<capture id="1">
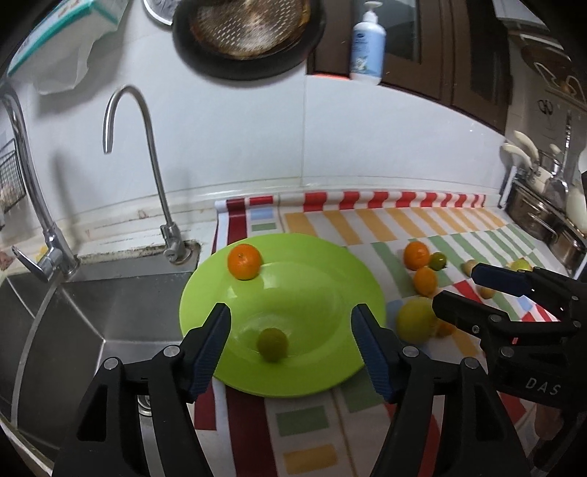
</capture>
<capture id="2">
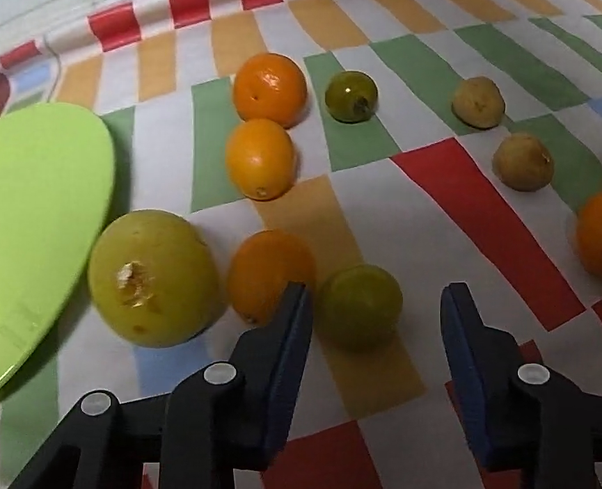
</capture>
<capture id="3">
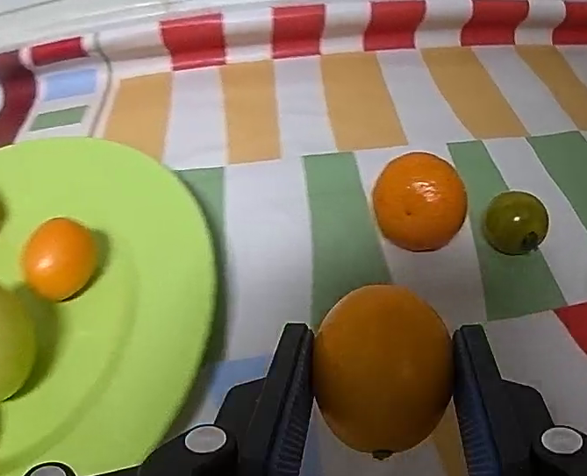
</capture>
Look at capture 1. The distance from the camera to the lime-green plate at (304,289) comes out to 26 centimetres.
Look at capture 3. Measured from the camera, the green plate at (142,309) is 21 centimetres away.
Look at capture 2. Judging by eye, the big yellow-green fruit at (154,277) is 13 centimetres from the camera.
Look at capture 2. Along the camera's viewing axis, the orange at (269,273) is 14 centimetres out.
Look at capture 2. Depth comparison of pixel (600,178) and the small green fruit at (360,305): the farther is pixel (600,178).
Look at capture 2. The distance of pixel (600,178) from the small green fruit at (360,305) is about 15 centimetres.
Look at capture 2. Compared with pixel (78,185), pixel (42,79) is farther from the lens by 12 centimetres.
